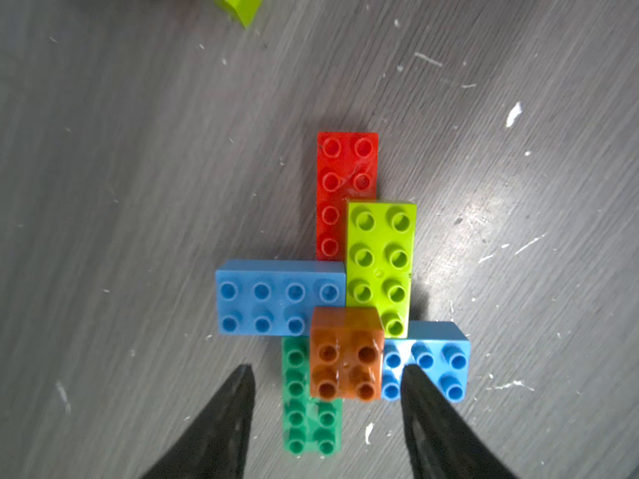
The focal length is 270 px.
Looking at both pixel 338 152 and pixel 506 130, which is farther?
pixel 506 130

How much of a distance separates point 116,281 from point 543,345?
0.911 ft

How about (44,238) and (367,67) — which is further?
(44,238)

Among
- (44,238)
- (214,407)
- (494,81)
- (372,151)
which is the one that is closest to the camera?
(214,407)

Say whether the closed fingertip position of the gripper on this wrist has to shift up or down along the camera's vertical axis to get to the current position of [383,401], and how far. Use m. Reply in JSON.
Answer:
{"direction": "down", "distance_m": 0.055}

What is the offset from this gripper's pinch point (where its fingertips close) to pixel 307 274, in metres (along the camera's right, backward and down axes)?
(-0.007, -0.027, -0.033)

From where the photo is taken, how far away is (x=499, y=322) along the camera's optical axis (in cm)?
17.2

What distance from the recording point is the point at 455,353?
0.417 ft

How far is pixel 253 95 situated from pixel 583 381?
0.271 m

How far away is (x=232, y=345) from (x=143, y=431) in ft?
0.298

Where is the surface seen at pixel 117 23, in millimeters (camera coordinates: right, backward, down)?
(-112, -145, -112)

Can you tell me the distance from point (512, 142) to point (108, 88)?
233 mm

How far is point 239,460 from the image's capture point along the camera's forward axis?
85mm

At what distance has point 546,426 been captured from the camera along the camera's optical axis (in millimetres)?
185

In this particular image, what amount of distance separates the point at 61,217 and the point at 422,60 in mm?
231

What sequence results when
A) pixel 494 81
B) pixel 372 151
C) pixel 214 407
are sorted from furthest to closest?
1. pixel 494 81
2. pixel 372 151
3. pixel 214 407

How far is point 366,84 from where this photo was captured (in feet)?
0.484

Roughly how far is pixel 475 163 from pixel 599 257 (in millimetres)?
96

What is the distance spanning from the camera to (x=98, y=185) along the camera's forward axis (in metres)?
0.162

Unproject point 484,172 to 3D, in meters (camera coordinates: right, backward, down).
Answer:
(0.097, -0.155, -0.037)

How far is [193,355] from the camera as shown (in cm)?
18.1

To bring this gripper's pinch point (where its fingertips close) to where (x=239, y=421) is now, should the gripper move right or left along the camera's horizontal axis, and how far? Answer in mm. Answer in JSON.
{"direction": "left", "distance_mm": 25}

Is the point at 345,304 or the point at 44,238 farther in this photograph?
the point at 44,238

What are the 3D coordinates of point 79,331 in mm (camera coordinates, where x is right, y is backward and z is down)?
(-158, -180, 57)

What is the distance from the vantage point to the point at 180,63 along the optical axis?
0.486 feet

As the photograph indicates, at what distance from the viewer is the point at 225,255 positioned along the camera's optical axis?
168mm

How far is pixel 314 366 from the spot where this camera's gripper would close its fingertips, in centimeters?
1.6
